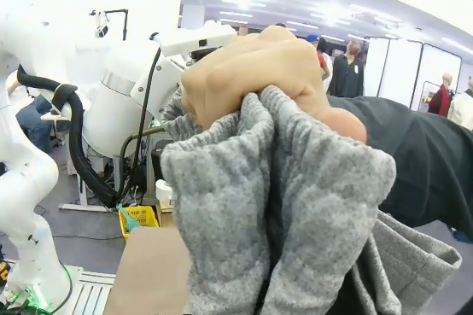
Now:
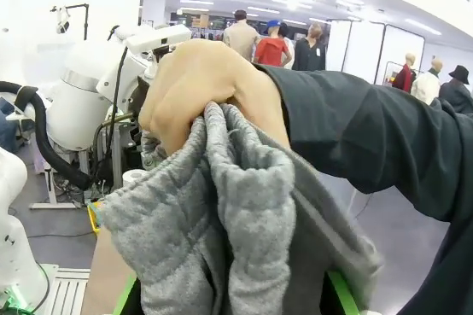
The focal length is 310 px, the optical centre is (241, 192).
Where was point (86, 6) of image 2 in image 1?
[125, 11]
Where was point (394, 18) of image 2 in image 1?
[431, 37]
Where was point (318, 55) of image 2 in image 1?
[356, 72]
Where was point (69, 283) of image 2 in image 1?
[92, 287]
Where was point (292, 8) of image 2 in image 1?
[331, 24]
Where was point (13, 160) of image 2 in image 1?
[45, 160]
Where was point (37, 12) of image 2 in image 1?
[76, 15]
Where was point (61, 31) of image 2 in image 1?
[100, 35]
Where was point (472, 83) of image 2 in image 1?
out of view
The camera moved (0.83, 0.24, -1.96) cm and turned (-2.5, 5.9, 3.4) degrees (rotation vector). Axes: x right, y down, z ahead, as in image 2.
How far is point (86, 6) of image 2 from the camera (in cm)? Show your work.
Same point in image 1: (125, 11)
Lens distortion: too large to triangulate
Depth by eye ≈ 183.2 cm
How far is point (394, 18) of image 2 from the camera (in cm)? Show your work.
Same point in image 1: (431, 37)
Lens distortion: too large to triangulate
Depth by eye ≈ 457.1 cm
